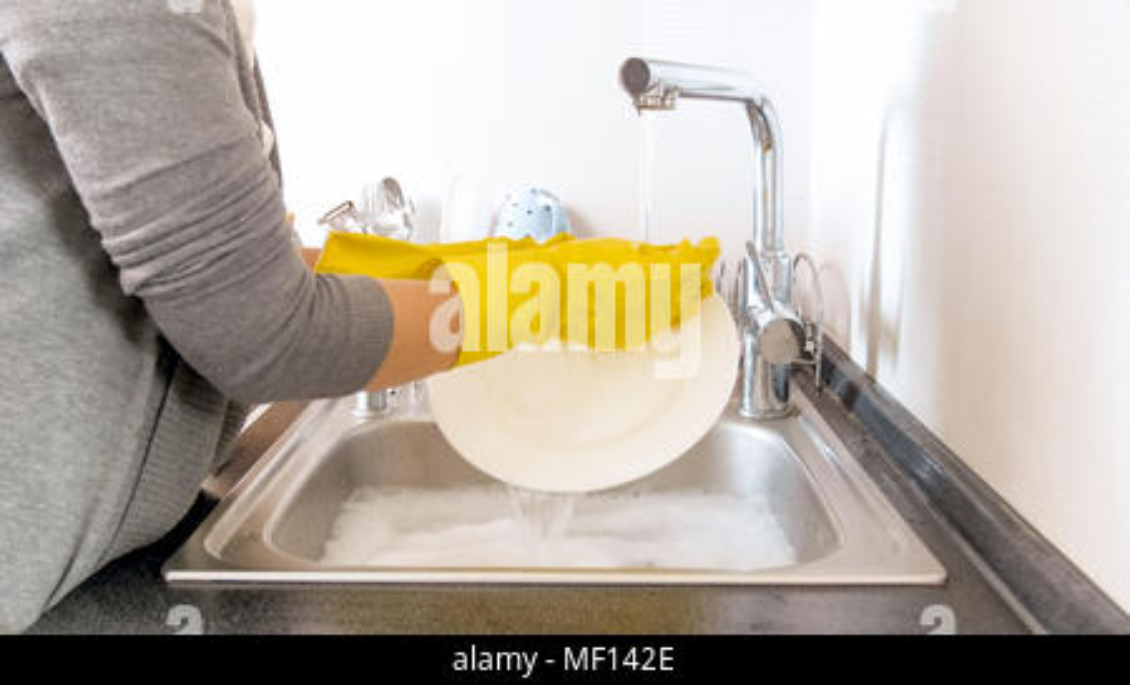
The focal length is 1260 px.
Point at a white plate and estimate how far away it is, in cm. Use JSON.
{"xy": [591, 407], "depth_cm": 95.6}
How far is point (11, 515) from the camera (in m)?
0.69
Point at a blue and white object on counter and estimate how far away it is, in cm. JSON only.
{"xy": [533, 217], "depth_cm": 121.6}
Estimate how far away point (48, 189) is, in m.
0.70
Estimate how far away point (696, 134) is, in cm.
125.3
